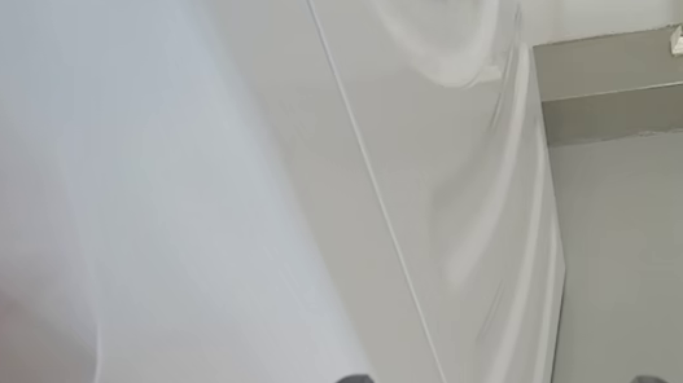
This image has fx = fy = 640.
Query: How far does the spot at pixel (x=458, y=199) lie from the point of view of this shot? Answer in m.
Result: The spot at pixel (x=458, y=199) sits 0.355 meters from the camera.
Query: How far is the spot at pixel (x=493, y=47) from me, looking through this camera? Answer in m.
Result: In camera coordinates, the spot at pixel (x=493, y=47) has a depth of 0.472 meters.
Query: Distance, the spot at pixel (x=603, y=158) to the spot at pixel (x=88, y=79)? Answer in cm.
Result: Straight-line distance, the spot at pixel (x=603, y=158) to the spot at pixel (x=88, y=79): 89.0 centimeters.
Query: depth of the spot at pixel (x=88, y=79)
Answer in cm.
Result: The spot at pixel (x=88, y=79) lies at roughly 20.5 centimeters from the camera.
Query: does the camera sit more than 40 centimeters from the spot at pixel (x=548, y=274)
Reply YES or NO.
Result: YES.
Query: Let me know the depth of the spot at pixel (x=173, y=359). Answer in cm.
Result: Along the camera's viewing axis, the spot at pixel (x=173, y=359) is 26.6 centimeters out.
